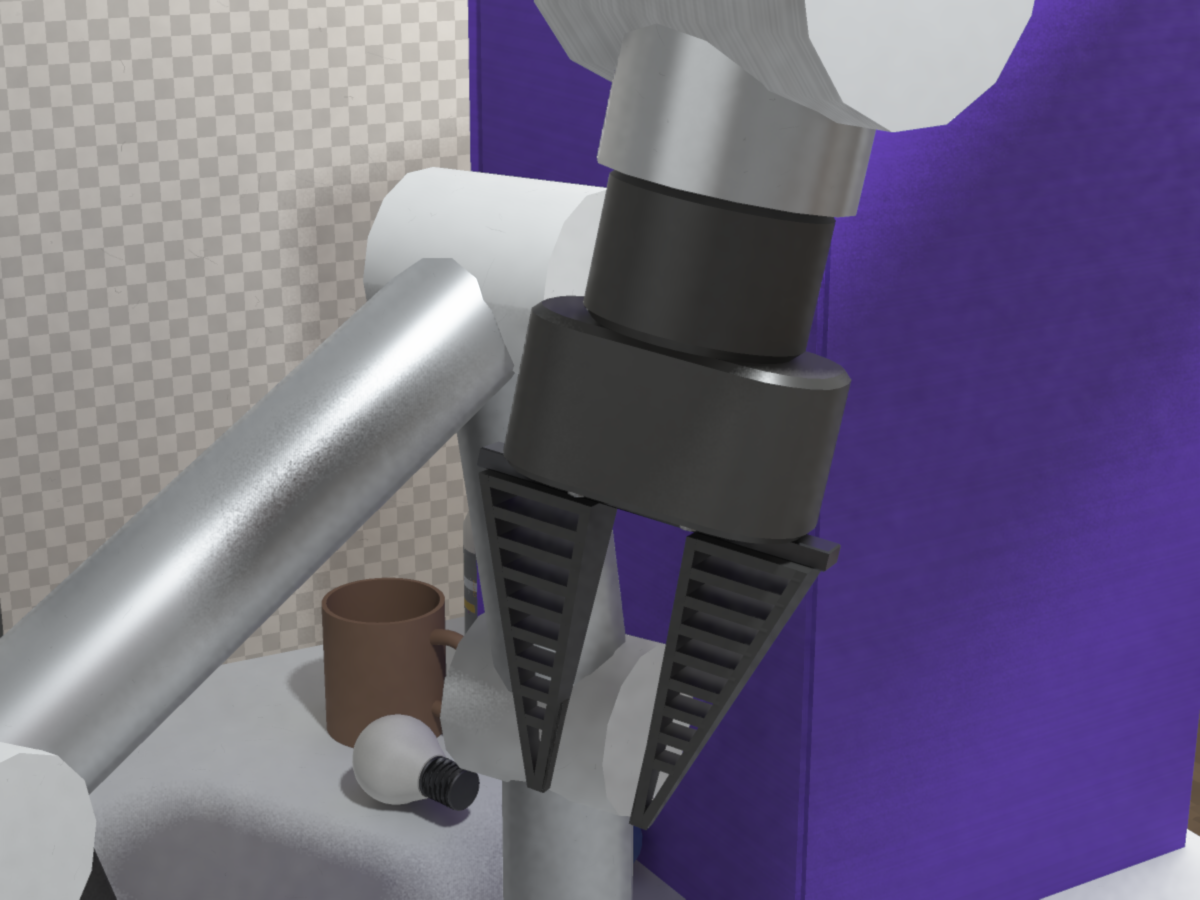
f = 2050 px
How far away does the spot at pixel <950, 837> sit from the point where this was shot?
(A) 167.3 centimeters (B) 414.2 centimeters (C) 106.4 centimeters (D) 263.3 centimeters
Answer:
C
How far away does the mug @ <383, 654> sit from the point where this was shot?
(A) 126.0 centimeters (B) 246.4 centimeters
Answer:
A
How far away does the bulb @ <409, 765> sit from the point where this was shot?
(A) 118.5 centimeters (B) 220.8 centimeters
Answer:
A
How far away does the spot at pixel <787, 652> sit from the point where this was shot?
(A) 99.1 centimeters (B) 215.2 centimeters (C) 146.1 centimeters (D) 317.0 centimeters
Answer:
A
